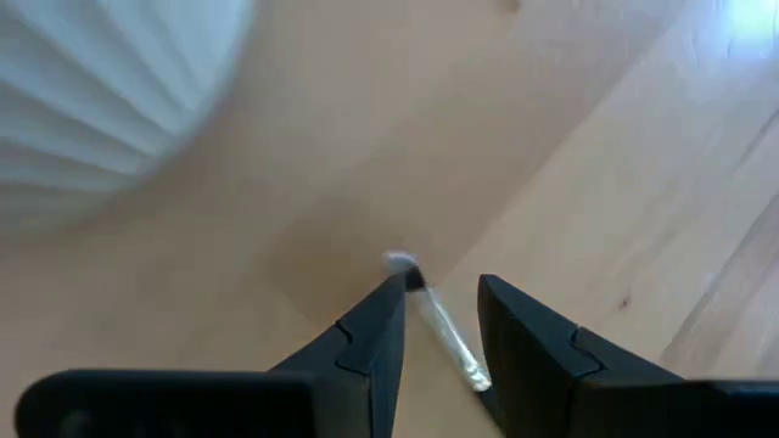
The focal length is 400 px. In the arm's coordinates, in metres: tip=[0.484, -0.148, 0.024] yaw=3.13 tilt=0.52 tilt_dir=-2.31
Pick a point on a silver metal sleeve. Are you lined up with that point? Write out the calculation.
Silver metal sleeve: pixel (436, 316)
Spot straight below the gripper: (399, 282)
Offset right in the picture ≈ 0.012 m
Offset up in the picture ≈ -0.012 m
Picture right, in the arm's axes = (cos(yaw), sin(yaw)) = (cos(3.13), sin(3.13)) = (-1.000, 0.012)
Picture up, in the arm's axes = (-sin(yaw), cos(yaw)) = (-0.012, -1.000)
Move = offset right * picture right + offset up * picture up = 0.012 * (-1.000, 0.012) + (-0.012) * (-0.012, -1.000) = (-0.012, 0.012) m
Goal = tip + move = (0.484, -0.148) + (-0.012, 0.012) = (0.472, -0.136) m
Distance to move = sqrt((-0.012)^2 + 0.012^2) = 0.017 m
Lined up (within 0.02 m)? 0.017 < 0.02, so yes
